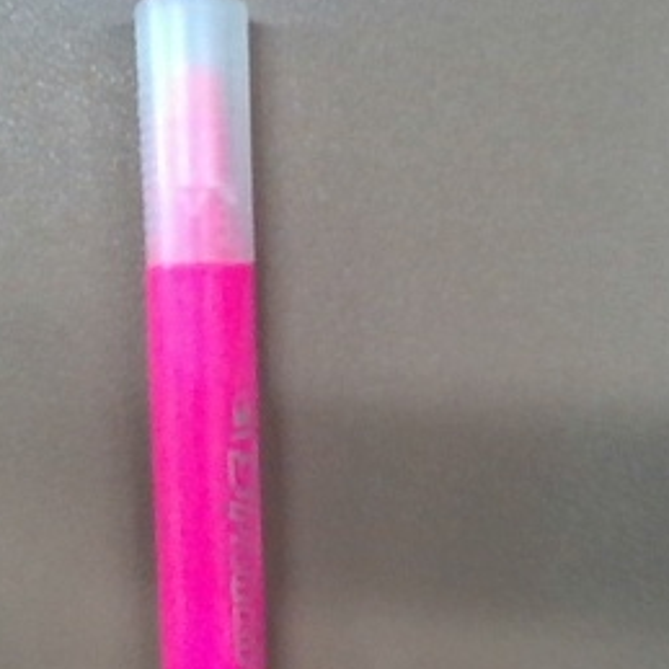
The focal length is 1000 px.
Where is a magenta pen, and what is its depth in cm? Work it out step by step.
Pixel: (213, 566)
Edges: (150, 451), (258, 447)
Span in pixels = sqrt((258 - 150)^2 + (451 - 447)^2) = 108 px
Real span: about 1.5 cm
Distance = focal length * real span / span in pixels = 1000 * 1.5 / 108 = 13.9 cm
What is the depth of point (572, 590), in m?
0.152
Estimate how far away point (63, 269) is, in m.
0.148
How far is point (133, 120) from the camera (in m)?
0.144
